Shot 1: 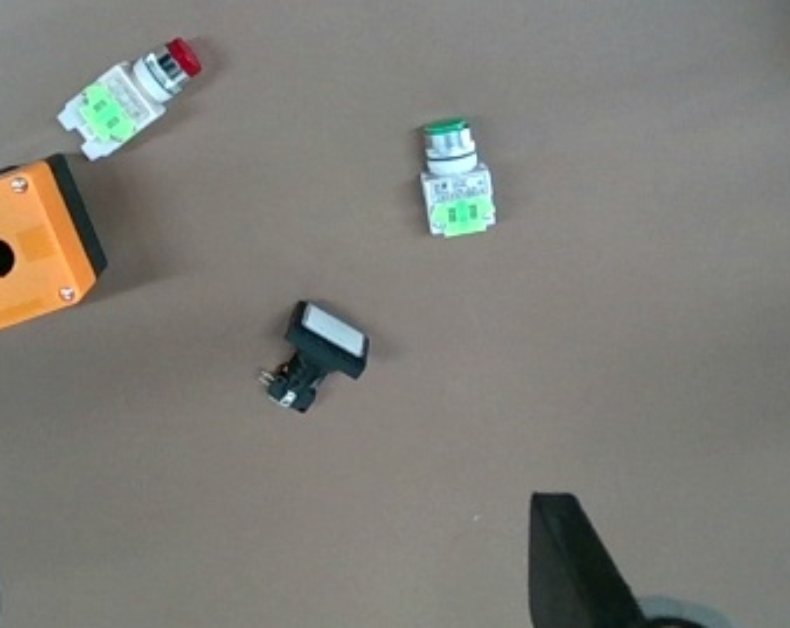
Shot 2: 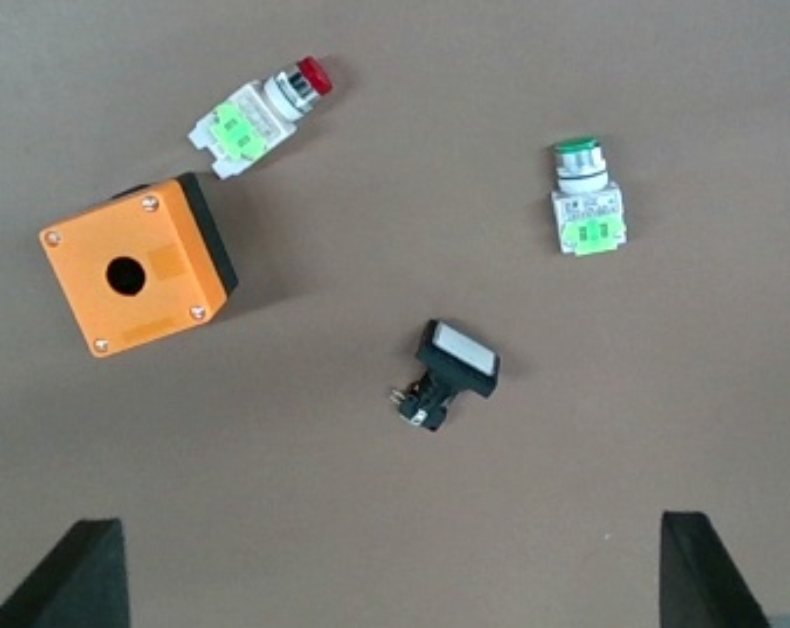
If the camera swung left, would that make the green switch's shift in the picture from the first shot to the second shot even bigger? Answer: yes
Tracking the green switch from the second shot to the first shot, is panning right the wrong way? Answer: yes
